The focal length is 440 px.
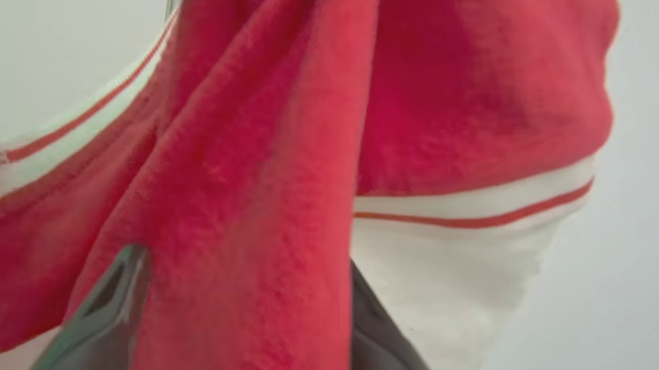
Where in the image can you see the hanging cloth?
(294,144)

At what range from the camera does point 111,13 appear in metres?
0.62

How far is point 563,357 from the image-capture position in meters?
0.55

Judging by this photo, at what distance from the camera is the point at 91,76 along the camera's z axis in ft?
2.08

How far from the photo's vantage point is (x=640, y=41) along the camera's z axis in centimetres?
48.6

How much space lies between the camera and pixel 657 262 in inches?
20.47

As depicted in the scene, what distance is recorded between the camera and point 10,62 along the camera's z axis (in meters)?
0.52

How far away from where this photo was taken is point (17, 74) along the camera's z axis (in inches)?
21.08
